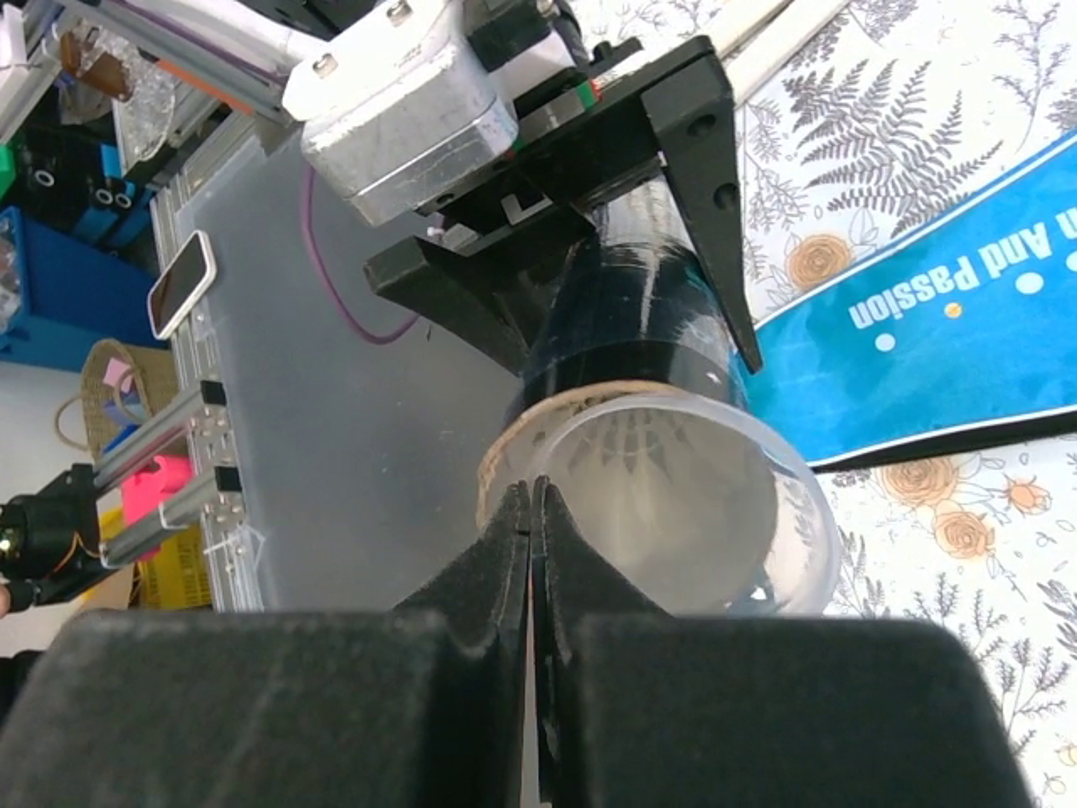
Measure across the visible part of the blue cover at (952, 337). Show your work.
Physical span ~ 12.2 cm
Opposite edges: (895, 242), (1004, 422)
Span in pixels = sqrt((1004 - 895)**2 + (422 - 242)**2) = 210 px
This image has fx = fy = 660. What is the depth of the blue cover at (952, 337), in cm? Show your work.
Depth = focal length * physical span / span in pixels = 660 * 12.2 / 210 = 38.3 cm
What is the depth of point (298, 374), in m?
0.705
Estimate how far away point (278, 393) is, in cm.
72.1
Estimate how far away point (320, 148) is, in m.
0.136
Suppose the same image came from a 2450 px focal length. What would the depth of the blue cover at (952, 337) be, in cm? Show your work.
Depth = focal length * physical span / span in pixels = 2450 * 12.2 / 210 = 142.3 cm
